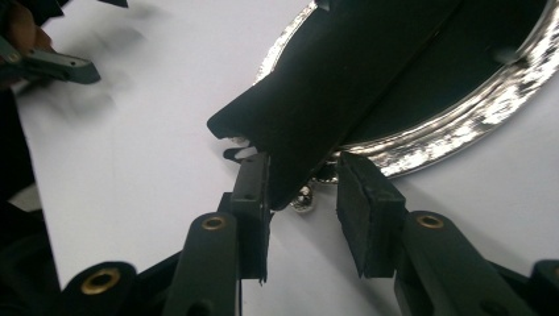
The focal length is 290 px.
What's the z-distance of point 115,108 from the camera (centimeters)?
22.3 centimeters

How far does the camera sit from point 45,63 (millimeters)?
212 millimeters

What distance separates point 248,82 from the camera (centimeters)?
17.6 centimeters

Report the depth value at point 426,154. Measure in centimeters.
11.4 centimeters

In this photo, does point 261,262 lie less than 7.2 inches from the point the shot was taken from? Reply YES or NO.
YES

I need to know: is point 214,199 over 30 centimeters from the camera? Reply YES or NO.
NO

